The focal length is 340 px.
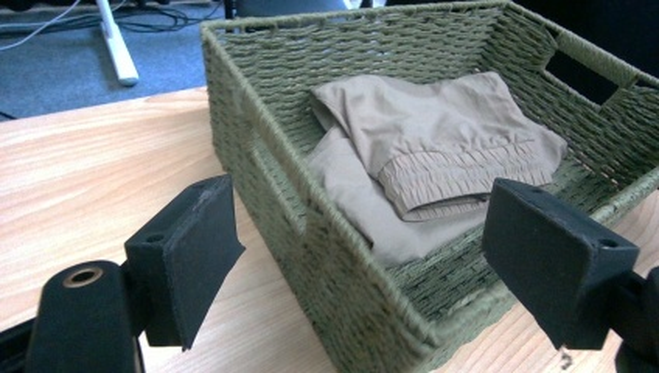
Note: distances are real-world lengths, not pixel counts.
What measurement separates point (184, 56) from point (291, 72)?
1471mm

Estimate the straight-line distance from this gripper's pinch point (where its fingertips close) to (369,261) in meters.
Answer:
0.033

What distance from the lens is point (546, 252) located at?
0.077 m

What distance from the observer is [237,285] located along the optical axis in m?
0.244

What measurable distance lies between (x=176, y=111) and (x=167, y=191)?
0.115 metres

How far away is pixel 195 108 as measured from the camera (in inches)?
14.52

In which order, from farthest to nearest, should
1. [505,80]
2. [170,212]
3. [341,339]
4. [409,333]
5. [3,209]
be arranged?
[505,80] > [3,209] > [341,339] > [409,333] > [170,212]

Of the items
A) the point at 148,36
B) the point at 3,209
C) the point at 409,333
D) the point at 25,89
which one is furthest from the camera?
the point at 148,36

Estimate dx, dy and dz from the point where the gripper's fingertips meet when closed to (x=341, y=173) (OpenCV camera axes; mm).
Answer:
(0, -19, 170)

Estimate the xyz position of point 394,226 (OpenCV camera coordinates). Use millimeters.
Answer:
(49, 30, 258)

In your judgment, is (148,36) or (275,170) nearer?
(275,170)

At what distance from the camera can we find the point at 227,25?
0.844ft

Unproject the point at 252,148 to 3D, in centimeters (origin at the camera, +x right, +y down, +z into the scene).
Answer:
(-5.3, -2.6, 23.2)

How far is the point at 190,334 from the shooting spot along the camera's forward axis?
0.239 feet

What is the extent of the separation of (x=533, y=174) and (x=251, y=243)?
27.7 cm

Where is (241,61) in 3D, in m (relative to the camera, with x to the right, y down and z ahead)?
(-0.074, -0.105, 0.282)

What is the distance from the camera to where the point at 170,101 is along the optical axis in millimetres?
370

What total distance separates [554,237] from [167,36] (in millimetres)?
1935

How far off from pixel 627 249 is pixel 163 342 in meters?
0.095

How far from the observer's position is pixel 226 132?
0.277 meters

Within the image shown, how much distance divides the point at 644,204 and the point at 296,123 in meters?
0.402

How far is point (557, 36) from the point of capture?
0.381 m

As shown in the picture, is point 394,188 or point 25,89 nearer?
point 394,188

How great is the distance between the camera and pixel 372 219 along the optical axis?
0.247m

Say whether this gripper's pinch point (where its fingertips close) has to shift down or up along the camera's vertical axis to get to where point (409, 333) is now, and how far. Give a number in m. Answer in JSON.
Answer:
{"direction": "down", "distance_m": 0.046}

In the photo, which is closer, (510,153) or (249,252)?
(249,252)

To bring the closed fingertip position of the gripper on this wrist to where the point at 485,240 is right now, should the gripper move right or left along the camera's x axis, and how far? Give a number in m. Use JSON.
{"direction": "right", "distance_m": 0.037}
